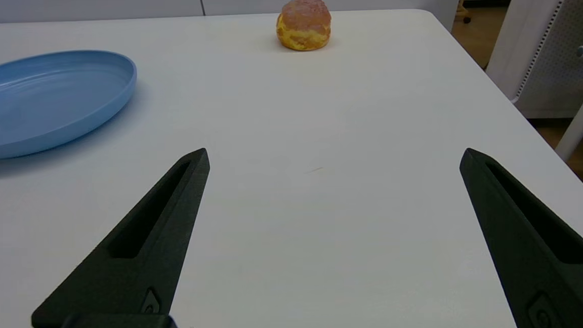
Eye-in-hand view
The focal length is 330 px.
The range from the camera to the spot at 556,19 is 1177 mm.
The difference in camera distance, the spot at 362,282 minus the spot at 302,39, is -258 mm.
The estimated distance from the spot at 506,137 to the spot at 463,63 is 172 mm.
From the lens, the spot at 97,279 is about 70 mm away.
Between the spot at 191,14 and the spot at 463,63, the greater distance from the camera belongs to the spot at 191,14.
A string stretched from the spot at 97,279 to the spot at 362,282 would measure 183 mm.
